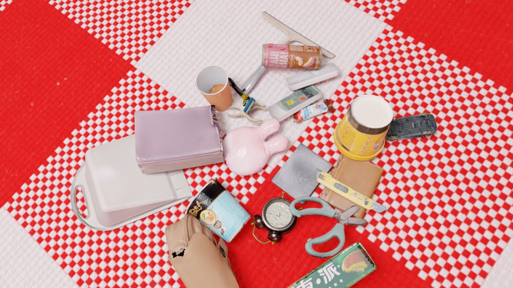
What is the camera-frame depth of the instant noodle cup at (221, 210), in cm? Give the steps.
Edges: (197, 193), (242, 228)
Actual size parallel to the image plane ≈ 12.8 cm
Size in the image = √((242 − 197)² + (228 − 193)²) = 57 px
Focal length ≈ 370 px
Depth = focal length × actual size / size in the image = 370 × 12.8 / 57 = 83.1 cm
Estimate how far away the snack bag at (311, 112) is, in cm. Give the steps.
Edges: (293, 117), (332, 104)
Actual size parallel to the image plane ≈ 10.2 cm
Size in the image = √((332 − 293)² + (117 − 104)²) = 41 px
Depth = focal length × actual size / size in the image = 370 × 10.2 / 41 = 92.0 cm
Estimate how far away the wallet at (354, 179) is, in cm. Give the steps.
Edges: (363, 161), (341, 211)
Actual size parallel to the image plane ≈ 12.5 cm
Size in the image = √((363 − 341)² + (211 − 161)²) = 55 px
Depth = focal length × actual size / size in the image = 370 × 12.5 / 55 = 84.1 cm
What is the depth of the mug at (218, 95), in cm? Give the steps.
Edges: (216, 66), (216, 110)
Actual size parallel to the image plane ≈ 11.0 cm
Size in the image = 110 − 66 = 44 px
Depth = focal length × actual size / size in the image = 370 × 11.0 / 44 = 92.5 cm
